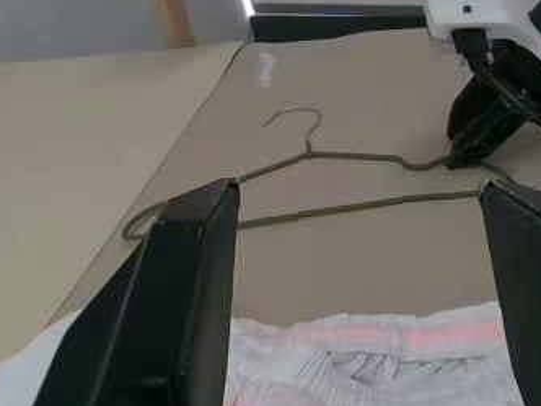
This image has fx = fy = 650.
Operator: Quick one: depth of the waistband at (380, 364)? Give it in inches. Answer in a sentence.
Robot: The distance between the lens and the waistband at (380, 364) is 13.2 inches.
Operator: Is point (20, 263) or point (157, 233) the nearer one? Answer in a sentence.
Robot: For point (20, 263) versus point (157, 233), closer to the camera is point (157, 233).
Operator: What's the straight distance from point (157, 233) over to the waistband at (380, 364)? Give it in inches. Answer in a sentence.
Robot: In the real scene, point (157, 233) and the waistband at (380, 364) are separated by 11.0 inches, point to point.
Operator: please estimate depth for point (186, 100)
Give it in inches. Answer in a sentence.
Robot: Point (186, 100) is at a depth of 26.9 inches.
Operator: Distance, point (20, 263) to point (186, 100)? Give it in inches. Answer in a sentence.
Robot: Taking depth into account, point (20, 263) and point (186, 100) are 10.3 inches apart.
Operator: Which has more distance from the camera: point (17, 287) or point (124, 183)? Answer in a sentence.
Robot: For point (124, 183) versus point (17, 287), the deeper object is point (124, 183).
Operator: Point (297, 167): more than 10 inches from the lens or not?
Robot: Yes
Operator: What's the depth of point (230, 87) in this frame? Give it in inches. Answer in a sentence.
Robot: The camera sees point (230, 87) at a depth of 27.1 inches.
